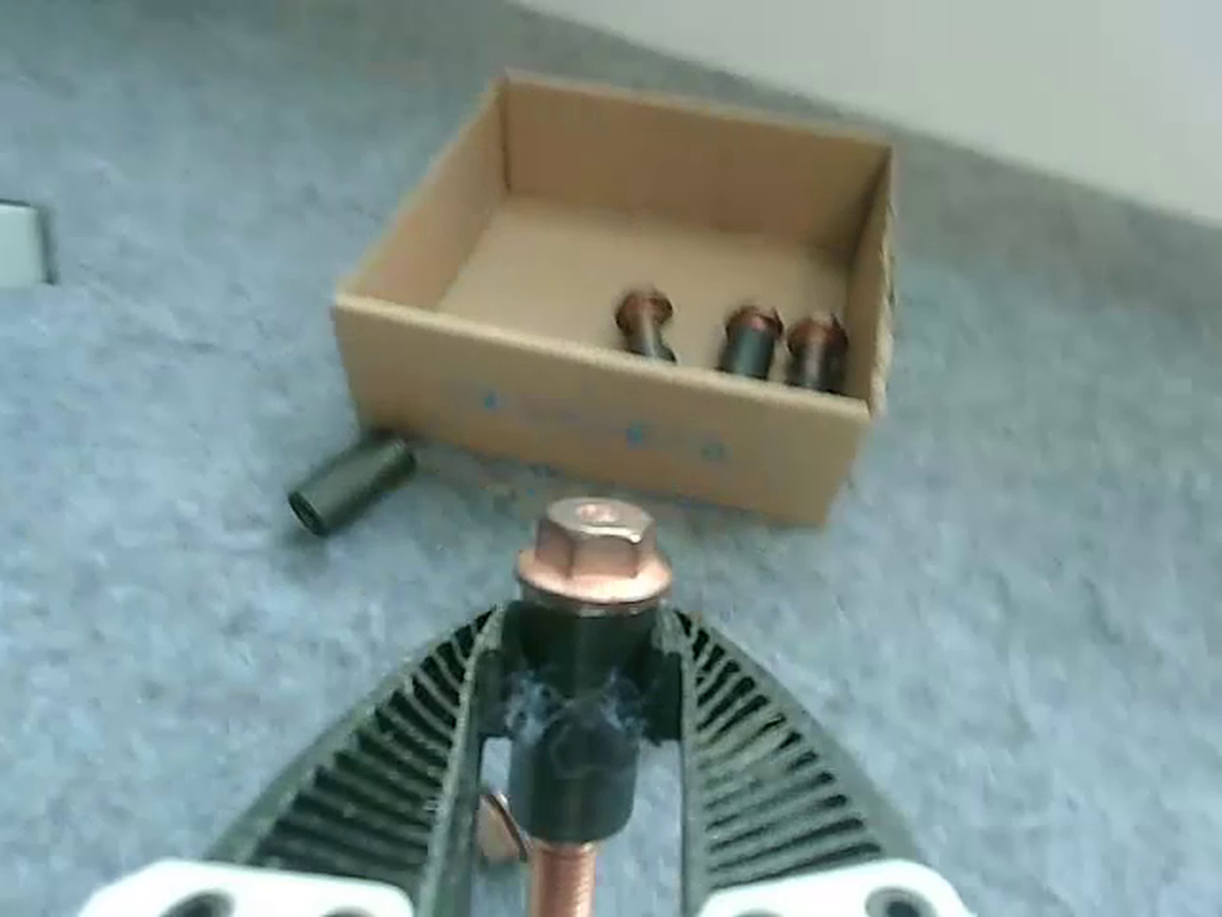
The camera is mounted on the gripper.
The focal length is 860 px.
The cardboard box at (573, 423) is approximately six inches in width.
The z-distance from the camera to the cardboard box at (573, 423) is ten inches.
